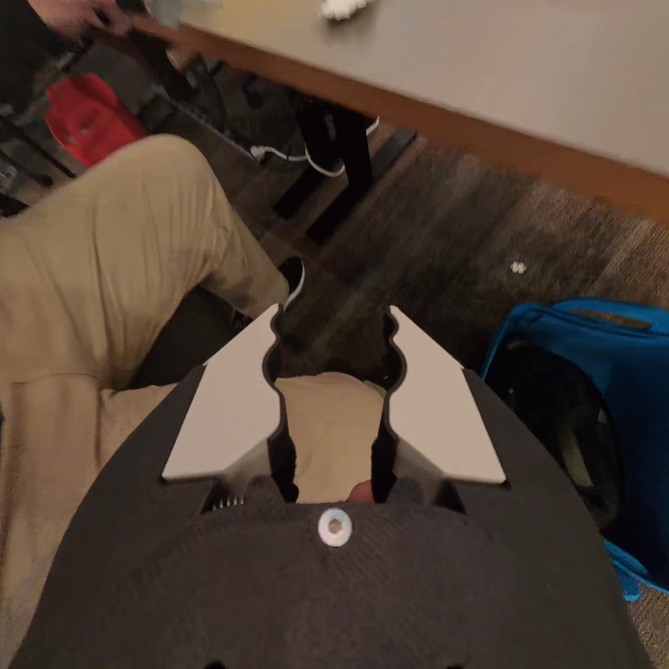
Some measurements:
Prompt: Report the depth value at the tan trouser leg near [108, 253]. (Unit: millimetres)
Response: 374 mm

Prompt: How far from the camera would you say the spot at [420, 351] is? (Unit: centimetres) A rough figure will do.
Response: 10 cm

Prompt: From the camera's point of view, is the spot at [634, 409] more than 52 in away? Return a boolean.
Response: False

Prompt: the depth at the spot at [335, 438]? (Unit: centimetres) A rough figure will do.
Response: 23 cm

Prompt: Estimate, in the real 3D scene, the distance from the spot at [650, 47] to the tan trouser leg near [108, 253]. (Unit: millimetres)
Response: 555 mm

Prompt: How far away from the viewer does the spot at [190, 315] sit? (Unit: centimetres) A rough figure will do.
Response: 47 cm

